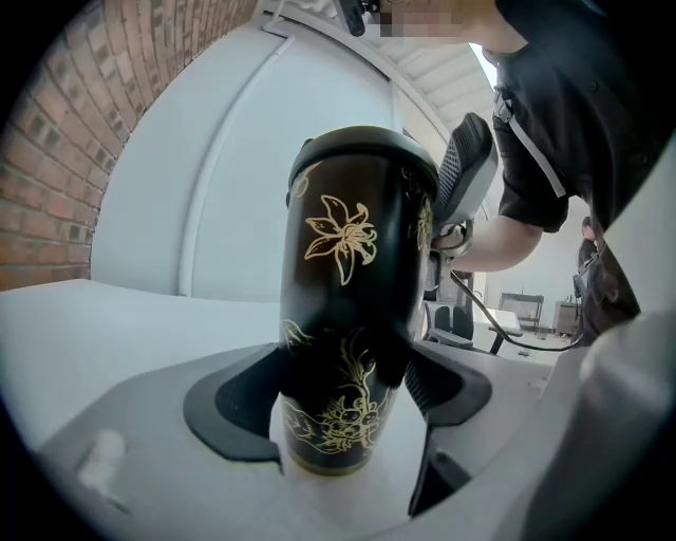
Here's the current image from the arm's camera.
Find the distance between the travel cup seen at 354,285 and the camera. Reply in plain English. 7.0 cm.
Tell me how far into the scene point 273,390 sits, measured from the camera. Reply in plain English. Around 8.5 cm.
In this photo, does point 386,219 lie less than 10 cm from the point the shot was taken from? yes
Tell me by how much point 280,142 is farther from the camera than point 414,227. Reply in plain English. 45.3 cm more distance.
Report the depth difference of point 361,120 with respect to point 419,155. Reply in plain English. It's 68.4 cm farther away.
